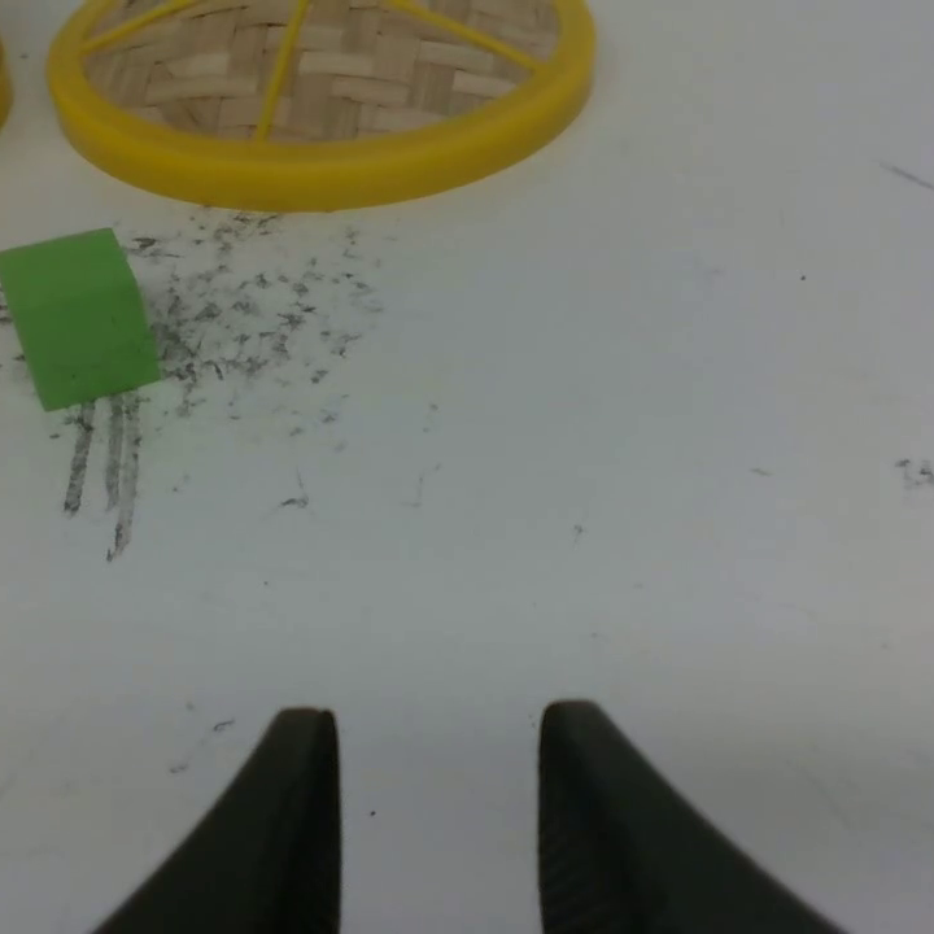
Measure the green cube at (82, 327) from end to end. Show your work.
Real size ~ 4.6 cm
Endpoints: (55, 240), (104, 396)
Size in the image = sqrt((104 - 55)**2 + (396 - 240)**2) = 164 px
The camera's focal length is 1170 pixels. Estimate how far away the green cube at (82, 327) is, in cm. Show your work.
Depth = focal length * real size / size in the image = 1170 * 4.6 / 164 = 32.8 cm
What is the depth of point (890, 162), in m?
0.418
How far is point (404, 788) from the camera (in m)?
0.244
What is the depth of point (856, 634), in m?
0.268
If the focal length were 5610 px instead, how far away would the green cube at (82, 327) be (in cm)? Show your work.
Depth = focal length * real size / size in the image = 5610 * 4.6 / 164 = 157.4 cm
